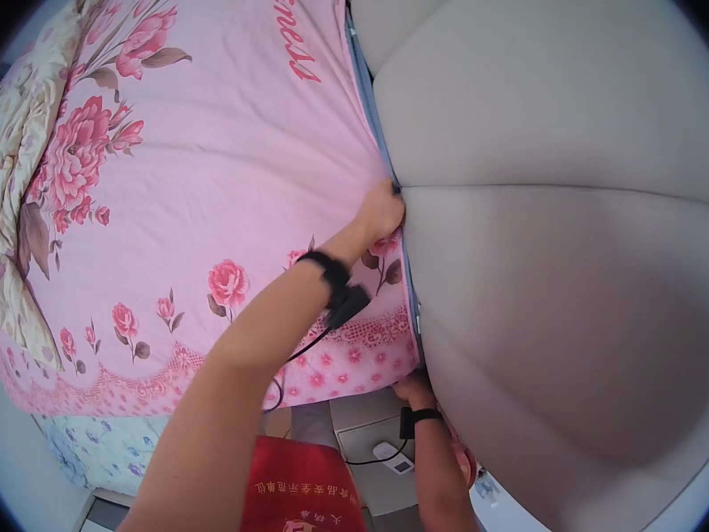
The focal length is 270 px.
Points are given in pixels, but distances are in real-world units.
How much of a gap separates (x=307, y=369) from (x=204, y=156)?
422 mm

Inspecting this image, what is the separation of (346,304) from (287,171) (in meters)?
0.234

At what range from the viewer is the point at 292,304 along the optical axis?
26.8cm

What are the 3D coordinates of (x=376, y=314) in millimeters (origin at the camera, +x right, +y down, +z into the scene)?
(39, 85, 481)

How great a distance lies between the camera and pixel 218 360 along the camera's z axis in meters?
0.220

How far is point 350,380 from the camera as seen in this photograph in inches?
19.59

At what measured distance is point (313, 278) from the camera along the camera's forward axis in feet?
0.967

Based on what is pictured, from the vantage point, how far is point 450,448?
1.169 ft

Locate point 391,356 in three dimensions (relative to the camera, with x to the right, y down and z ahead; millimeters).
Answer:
(72, 174, 505)

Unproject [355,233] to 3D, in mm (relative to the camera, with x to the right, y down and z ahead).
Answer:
(1, -39, 335)

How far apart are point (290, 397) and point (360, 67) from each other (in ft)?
2.116

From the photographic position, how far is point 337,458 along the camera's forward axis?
533 millimetres

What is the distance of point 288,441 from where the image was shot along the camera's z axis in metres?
0.511

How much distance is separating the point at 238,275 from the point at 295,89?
0.335m

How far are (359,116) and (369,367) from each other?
459 mm

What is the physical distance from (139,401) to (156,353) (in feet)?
0.565

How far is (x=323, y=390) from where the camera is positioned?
1.650 ft

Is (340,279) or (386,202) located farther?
(386,202)

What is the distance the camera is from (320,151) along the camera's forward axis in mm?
420
